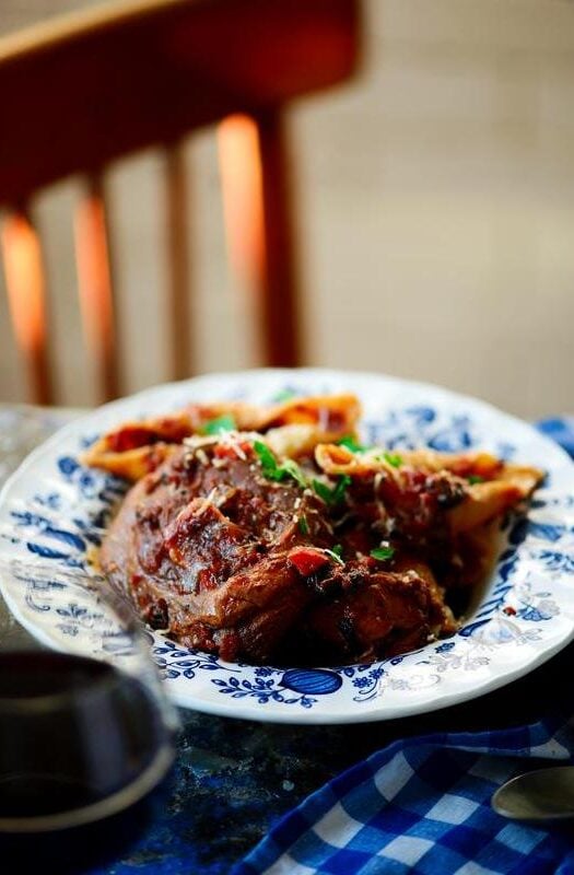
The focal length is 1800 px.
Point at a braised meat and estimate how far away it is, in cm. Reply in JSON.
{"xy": [299, 529], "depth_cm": 80.7}
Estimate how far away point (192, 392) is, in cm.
99.1
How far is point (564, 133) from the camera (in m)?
1.543
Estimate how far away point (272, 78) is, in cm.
109.3
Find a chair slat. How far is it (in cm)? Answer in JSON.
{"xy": [279, 247], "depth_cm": 114.9}
